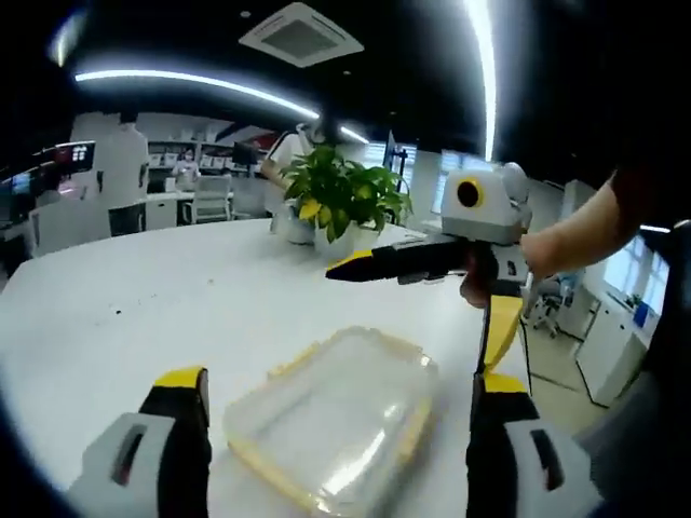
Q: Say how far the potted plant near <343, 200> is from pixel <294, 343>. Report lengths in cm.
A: about 39.9cm
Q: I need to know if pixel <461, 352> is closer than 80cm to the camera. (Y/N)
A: Y
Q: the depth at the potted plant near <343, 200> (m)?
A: about 0.572m
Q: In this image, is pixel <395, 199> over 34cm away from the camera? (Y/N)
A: Y
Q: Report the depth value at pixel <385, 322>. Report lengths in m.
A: about 0.389m
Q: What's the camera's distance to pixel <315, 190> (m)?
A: about 0.569m
